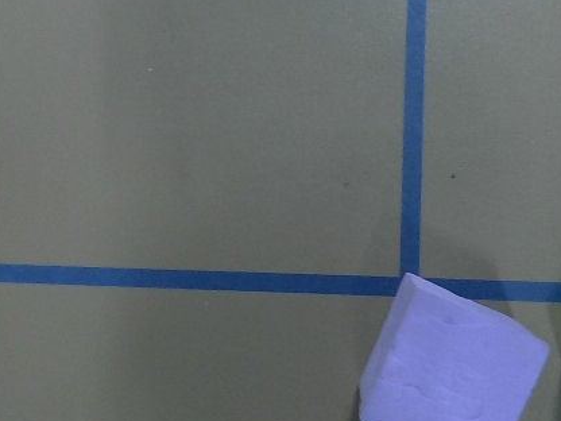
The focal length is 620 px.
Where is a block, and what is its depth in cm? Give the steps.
Position in the image: (452, 369)
Opposite edges: (376, 344), (522, 410)
Apparent size = √((522 - 376)² + (410 - 344)²) = 160 px
Physical size ≈ 6.4 cm
Depth = focal length × physical size / apparent size = 620 × 6.4 / 160 = 24.8 cm
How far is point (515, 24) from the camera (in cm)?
32.1
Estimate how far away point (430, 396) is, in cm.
25.6
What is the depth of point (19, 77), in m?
0.344
